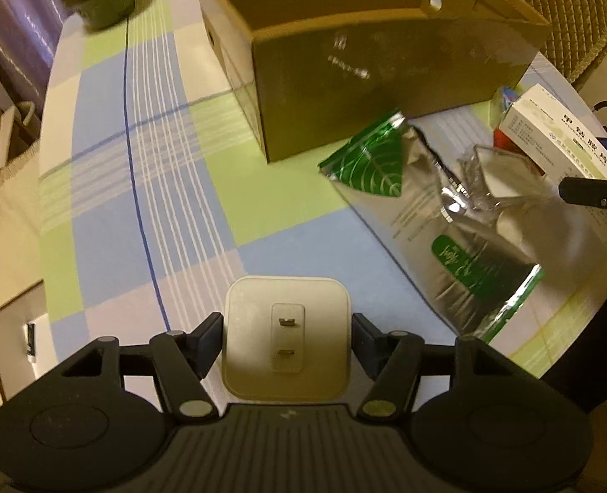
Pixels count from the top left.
Along the viewing direction, how far away is the checked tablecloth at (146, 186), in centimetres? Round it. Reply in plain English. Somewhere near 24 centimeters.
What's the depth to the point at (363, 194), in centimetres? Round it. Reply in plain English. Maybe 23 centimeters.
From where the camera sits, does the box at (378, 73) lie nearer than the white plug adapter at (287, 337)? No.
From this vantage point, how far off is the point at (334, 40), in centimetres? Round it. Reply in plain English. It's about 15 centimeters away.
I want to know how far the point at (521, 191) is from the camera. Give it in centimetres. Round it. Reply in plain English. About 22 centimeters.
What's the as-the-crow-flies distance from the box at (378, 73) to the white plug adapter at (287, 337), in centimetres? Round it. Reply in plain English. Approximately 18 centimeters.
